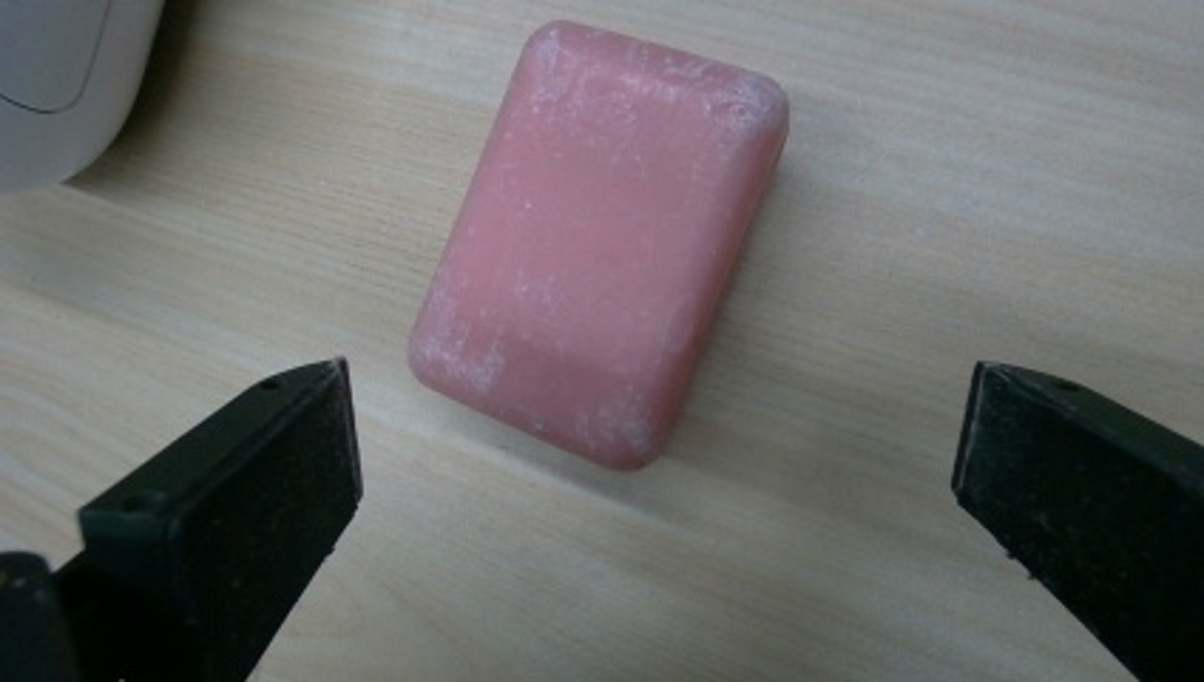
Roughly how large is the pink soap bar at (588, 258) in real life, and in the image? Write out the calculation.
Physical size ≈ 7.4 cm
Edge pixels: (522, 427), (672, 49)
Size in pixels = sqrt((672 - 522)^2 + (427 - 49)^2) = 407 px
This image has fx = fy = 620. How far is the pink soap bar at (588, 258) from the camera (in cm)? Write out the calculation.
Depth = focal length * physical size / size in pixels = 620 * 7.4 / 407 = 11.3 cm
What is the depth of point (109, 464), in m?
0.17
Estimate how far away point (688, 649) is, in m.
0.13
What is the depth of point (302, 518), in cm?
7.6
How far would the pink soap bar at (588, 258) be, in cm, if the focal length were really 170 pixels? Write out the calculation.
Depth = focal length * physical size / size in pixels = 170 * 7.4 / 407 = 3.1 cm
